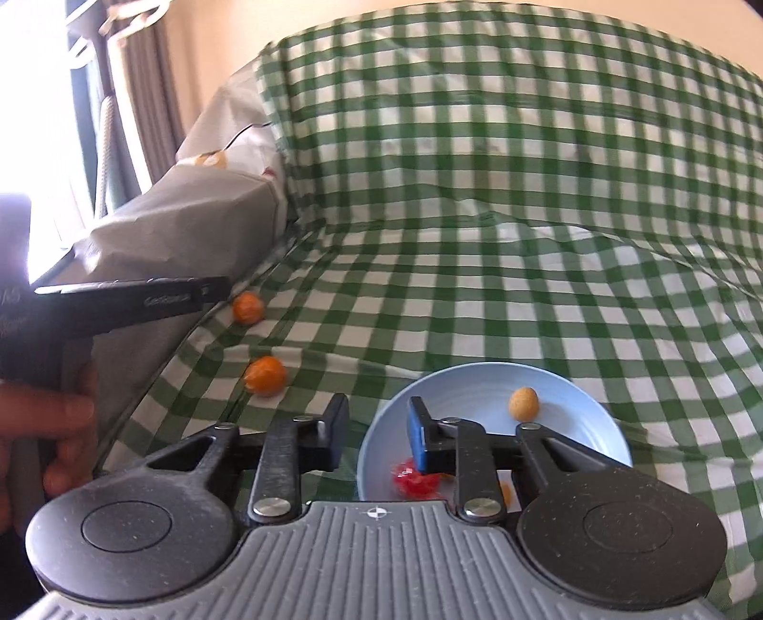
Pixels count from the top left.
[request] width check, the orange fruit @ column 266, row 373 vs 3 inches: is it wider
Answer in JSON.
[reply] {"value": false}
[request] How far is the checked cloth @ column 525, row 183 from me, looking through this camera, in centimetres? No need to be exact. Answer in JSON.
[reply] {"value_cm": 52}
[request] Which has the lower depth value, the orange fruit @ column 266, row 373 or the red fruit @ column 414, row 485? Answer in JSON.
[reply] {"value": "red fruit"}
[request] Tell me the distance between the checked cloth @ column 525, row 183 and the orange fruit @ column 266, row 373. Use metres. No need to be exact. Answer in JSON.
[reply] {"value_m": 0.49}
